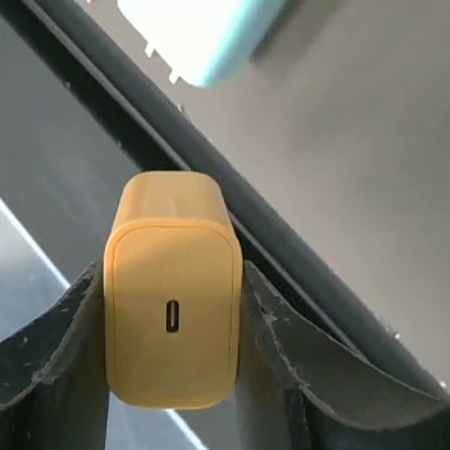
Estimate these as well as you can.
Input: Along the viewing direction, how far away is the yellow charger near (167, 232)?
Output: 11.6 cm
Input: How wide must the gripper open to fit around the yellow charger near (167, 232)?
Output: 2.7 cm
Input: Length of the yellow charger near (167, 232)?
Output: 5.5 cm
